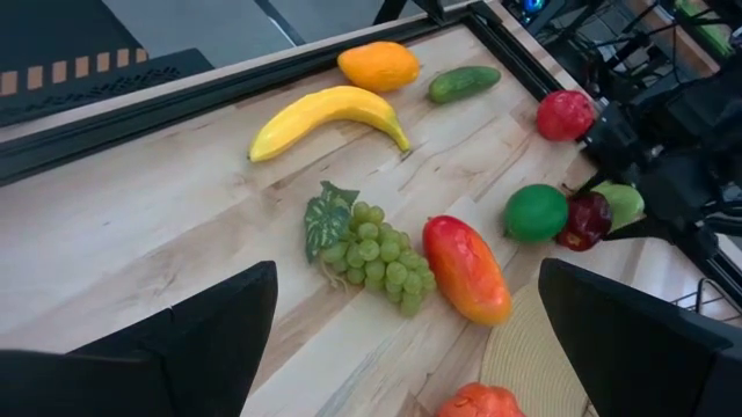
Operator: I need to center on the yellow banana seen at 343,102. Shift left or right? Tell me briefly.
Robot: Easy: left.
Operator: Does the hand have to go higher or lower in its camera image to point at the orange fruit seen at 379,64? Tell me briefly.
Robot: Nudge it up.
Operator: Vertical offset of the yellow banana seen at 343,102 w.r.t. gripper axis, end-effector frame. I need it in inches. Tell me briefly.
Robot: A correction of 1.1 inches up.
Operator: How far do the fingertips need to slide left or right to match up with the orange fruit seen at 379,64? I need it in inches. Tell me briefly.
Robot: For the orange fruit seen at 379,64: 0.2 inches left.
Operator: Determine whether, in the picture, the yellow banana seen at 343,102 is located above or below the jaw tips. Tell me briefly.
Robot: In the picture, the yellow banana seen at 343,102 is above the jaw tips.
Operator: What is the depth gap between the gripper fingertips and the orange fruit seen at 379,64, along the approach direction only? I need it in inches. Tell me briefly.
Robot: About 15.4 inches, forward only.
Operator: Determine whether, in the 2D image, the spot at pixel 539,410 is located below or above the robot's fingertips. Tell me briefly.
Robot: In the 2D image, the spot at pixel 539,410 is below the robot's fingertips.
